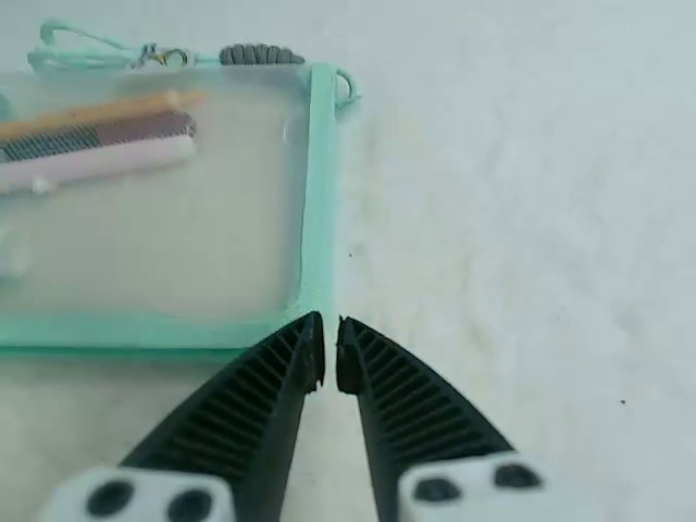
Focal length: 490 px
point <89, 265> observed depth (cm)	20.6
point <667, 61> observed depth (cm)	24.9
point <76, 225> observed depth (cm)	21.4
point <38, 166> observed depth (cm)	21.8
